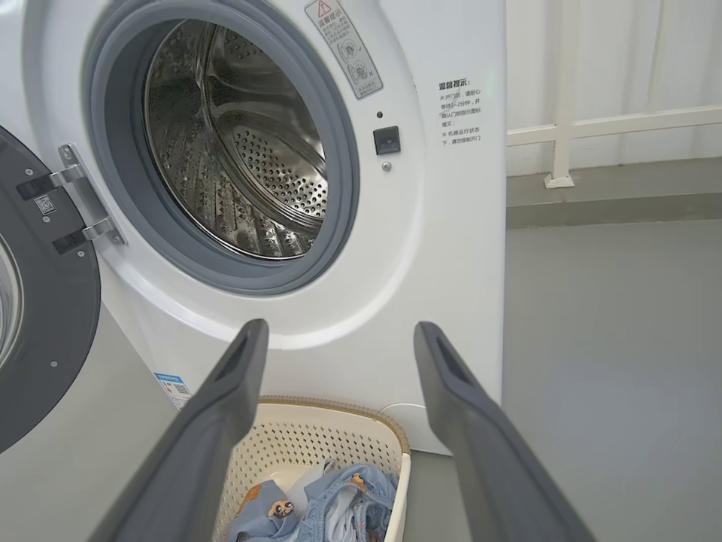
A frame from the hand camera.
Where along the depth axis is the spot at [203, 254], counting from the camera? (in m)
0.473 m

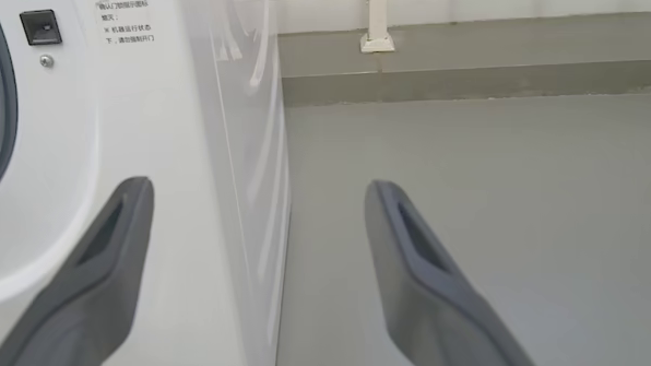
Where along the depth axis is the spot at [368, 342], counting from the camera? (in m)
0.658 m

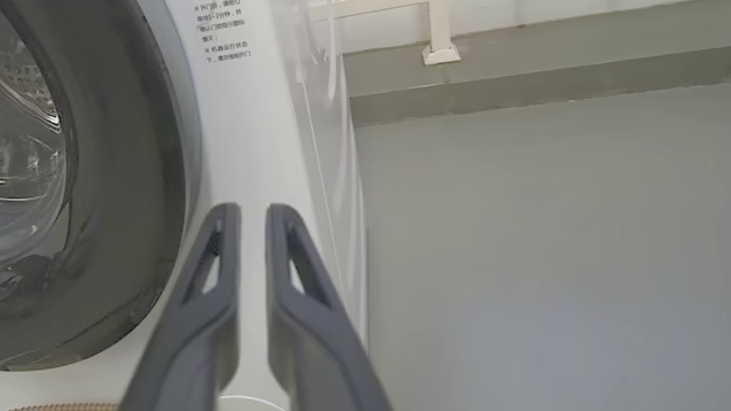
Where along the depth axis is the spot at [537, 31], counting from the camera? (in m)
1.224 m

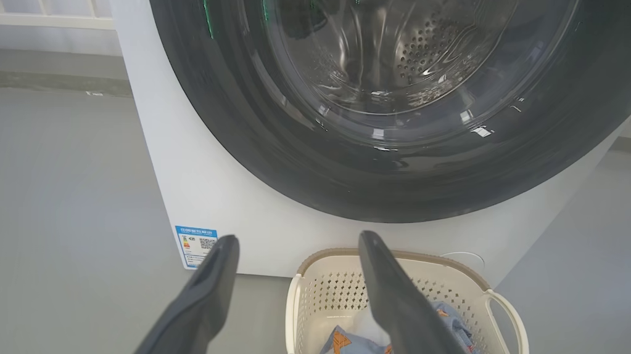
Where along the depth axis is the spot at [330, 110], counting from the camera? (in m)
0.359 m

